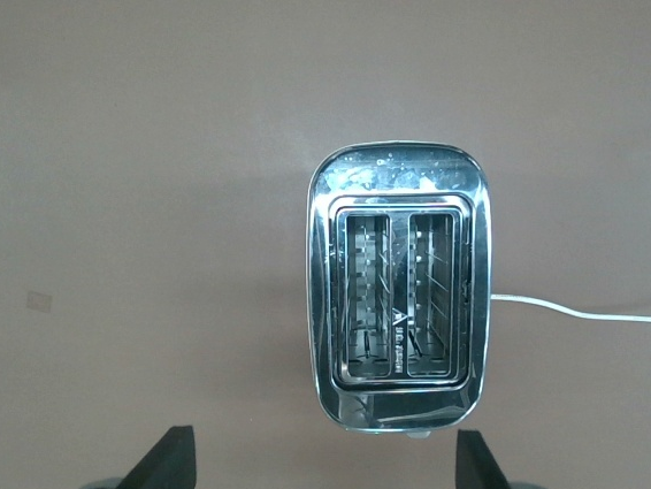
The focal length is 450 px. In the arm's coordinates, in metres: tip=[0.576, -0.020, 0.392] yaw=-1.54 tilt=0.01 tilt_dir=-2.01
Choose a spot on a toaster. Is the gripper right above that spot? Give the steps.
Toaster: at (399, 289)
Spot straight below the gripper: (342, 317)
Offset right in the image ≈ 0.049 m
Offset up in the image ≈ 0.024 m
Image right, in the arm's axes = (cos(yaw), sin(yaw)) = (cos(-1.54), sin(-1.54)) = (0.031, -1.000)
Image up, in the arm's axes = (-sin(yaw), cos(yaw)) = (1.000, 0.031)
Move = offset right · image right + offset up · image up = 0.049 · (0.031, -1.000) + 0.024 · (1.000, 0.031) = (0.026, -0.048) m
New position = tip + move = (0.576, -0.020) + (0.026, -0.048) = (0.602, -0.068) m
Length of the move = √(0.026² + (-0.048)²) = 0.055 m
Lined up (within 0.02 m)? 0.055 ≥ 0.02, so no
